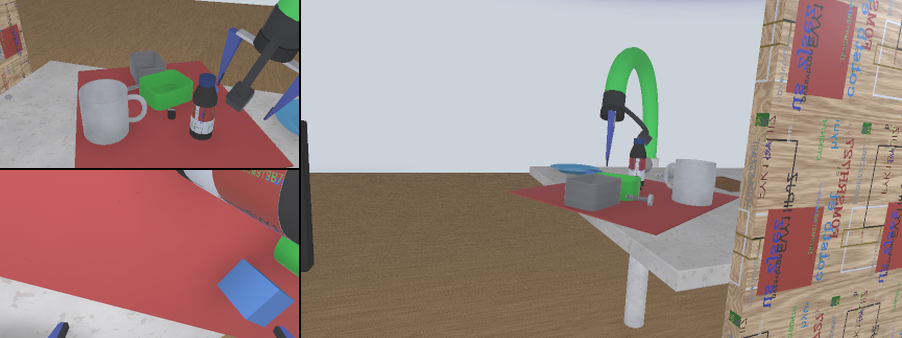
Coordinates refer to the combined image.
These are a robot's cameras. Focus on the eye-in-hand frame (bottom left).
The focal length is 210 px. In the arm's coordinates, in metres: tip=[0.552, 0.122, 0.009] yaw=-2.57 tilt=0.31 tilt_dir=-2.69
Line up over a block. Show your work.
Block: at (254, 294)
Spot straight below the gripper: (145, 270)
Error right in the image ≈ 0.076 m
Error up in the image ≈ -0.017 m
Image right, in the arm's axes = (cos(yaw), sin(yaw)) = (cos(-2.57), sin(-2.57)) = (-0.841, -0.541)
Image up, in the arm's axes = (-sin(yaw), cos(yaw)) = (0.541, -0.841)
Move = error right * image right + error up * image up = 0.076 * (-0.841, -0.541) + (-0.017) * (0.541, -0.841) = (-0.073, -0.027) m
Goal = tip + move = (0.552, 0.122) + (-0.073, -0.027) = (0.479, 0.095) m
Length of the move = sqrt((-0.073)^2 + (-0.027)^2) = 0.078 m
Lined up already (within 0.02 m)? 0.078 >= 0.02, so no
